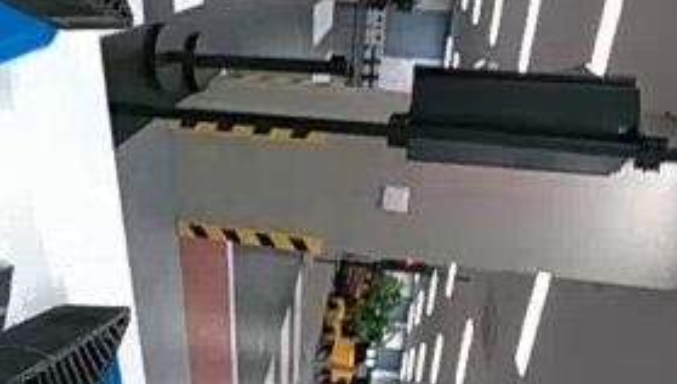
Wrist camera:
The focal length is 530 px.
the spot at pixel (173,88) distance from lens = 2.6m.
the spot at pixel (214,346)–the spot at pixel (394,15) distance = 9.8m.
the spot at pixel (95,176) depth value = 0.6m.
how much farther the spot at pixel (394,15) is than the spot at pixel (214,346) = 8.0m.
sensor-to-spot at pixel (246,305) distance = 4.7m.
